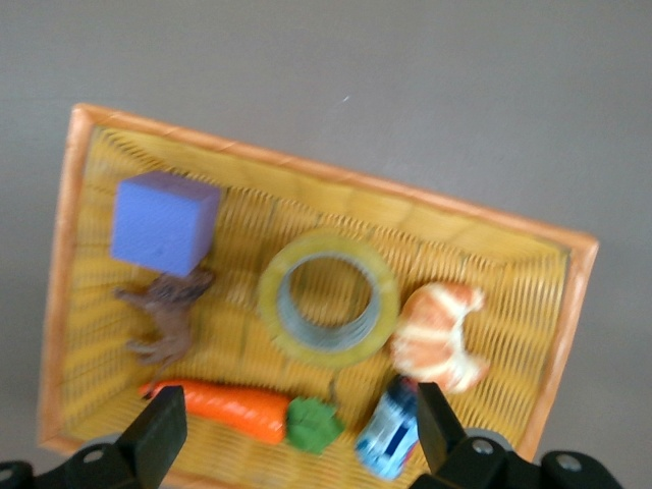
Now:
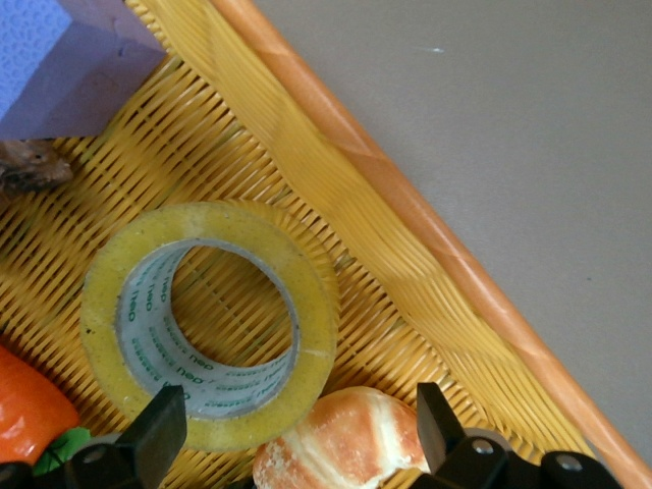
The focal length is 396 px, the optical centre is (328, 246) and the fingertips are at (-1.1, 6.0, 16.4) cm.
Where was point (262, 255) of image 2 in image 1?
[331, 249]
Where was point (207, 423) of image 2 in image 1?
[355, 346]
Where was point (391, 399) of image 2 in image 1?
[440, 282]
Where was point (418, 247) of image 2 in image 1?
[396, 199]
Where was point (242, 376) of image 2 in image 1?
[357, 322]
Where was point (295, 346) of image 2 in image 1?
[375, 285]
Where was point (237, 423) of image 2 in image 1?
[369, 337]
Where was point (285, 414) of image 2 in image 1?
[389, 321]
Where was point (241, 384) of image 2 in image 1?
[359, 324]
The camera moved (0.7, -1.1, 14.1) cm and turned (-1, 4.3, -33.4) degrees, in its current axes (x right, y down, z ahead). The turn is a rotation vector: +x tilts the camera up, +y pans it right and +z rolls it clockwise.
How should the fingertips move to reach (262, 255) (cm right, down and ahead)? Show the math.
Match in image 1: (331, 249)
Lens distortion: small
Corrected for the turn = (331, 249) rotated by (1, -4.3, 33.4) degrees = (303, 235)
Disparity in x = 303 - 262 = 41 px
Pixels from centre = 303 - 328 = -25 px
Depth = (focal length × move right - pixels from centre × move ahead) / disparity = (396 × 0.7 - (-25) × 14.1) / 41 = (277.2 - (-352.5)) / 41 = 629.7 / 41 = 15.4 cm
Right of the camera = (x - centre x) × depth / focal length = (262 - 328) × 15.4 / 396 = -2.6 cm
Down from the camera = (y - centre y) × depth / focal length = (255 - 246) × 15.4 / 396 = 0.3 cm
Offset = (right, down, depth) - fingertips = (-2.6, 0.3, 15.4) - (-1.1, 6.0, 16.4) = (-1.5, -5.7, -1.0) cm
Would the fingertips close on that exact spot? no
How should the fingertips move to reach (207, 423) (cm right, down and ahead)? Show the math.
Match in image 1: (355, 346)
Lens distortion: small
Corrected for the turn = (355, 346) rotated by (1, -4.3, 33.4) degrees = (269, 329)
Disparity in y = 329 - 423 = -94 px
Pixels from centre = 329 - 246 = 83 px
Depth = (focal length × move down - pixels from centre × move ahead) / disparity = (396 × (-1.1) - 83 × 14.1) / (-94) = (-435.6 - 1170.3) / (-94) = -1605.9 / (-94) = 17.1 cm
Right of the camera = (x - centre x) × depth / focal length = (207 - 328) × 17.1 / 396 = -5.2 cm
Down from the camera = (y - centre y) × depth / focal length = (423 - 246) × 17.1 / 396 = 7.6 cm
Offset = (right, down, depth) - fingertips = (-5.2, 7.6, 17.1) - (-1.1, 6.0, 16.4) = (-4.1, 1.6, 0.7) cm
Would the fingertips close on that exact spot? maybe
